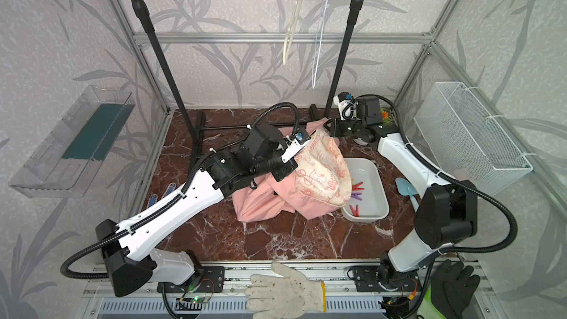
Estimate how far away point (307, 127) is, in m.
0.85
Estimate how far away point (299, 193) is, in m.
0.70
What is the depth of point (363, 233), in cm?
84.4
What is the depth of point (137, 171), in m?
1.03
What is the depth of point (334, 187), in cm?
76.8
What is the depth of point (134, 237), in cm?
40.0
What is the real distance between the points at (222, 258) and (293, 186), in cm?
36.1
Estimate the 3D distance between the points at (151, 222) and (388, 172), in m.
0.91
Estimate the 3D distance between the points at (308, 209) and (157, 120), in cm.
88.9
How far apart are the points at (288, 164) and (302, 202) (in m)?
0.19
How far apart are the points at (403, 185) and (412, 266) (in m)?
0.41
